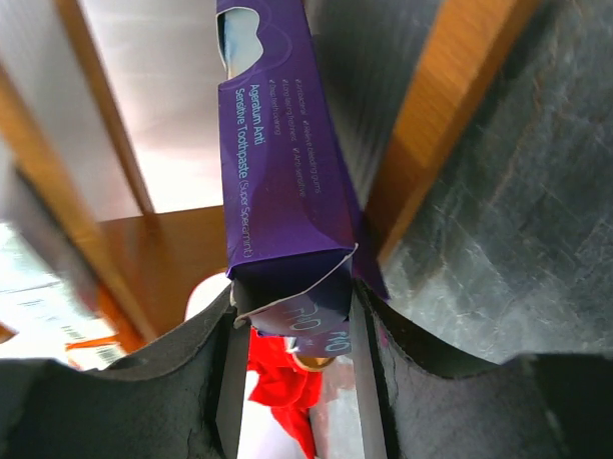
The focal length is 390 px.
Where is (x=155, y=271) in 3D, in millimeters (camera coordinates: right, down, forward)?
(-141, 39, 366)

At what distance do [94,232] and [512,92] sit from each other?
182 mm

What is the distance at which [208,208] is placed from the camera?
1.372 ft

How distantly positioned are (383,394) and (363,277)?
2.89 inches

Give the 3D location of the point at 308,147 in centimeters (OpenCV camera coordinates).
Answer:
(0.0, -2.6, 12.6)

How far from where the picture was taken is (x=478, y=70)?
0.101 meters

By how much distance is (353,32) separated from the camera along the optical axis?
0.216 meters

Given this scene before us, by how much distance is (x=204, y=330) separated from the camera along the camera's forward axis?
0.304ft

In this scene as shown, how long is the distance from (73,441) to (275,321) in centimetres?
9.1

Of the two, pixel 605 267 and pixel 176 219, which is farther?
pixel 176 219

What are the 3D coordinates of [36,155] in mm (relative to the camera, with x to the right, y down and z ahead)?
(-98, -27, 141)

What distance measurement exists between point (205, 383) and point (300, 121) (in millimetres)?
91

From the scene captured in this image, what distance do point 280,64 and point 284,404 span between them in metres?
0.460

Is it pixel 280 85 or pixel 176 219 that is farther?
pixel 176 219

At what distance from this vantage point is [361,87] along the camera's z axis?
219 mm

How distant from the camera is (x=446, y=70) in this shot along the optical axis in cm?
11.0

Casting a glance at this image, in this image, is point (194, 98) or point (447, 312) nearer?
point (447, 312)

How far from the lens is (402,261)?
0.676 feet

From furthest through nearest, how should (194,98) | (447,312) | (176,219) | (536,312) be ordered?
(176,219) → (194,98) → (447,312) → (536,312)

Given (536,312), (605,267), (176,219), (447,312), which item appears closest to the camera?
(605,267)

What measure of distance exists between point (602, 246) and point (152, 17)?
0.329m

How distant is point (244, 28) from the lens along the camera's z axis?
16.2 centimetres

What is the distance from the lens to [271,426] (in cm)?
93.9
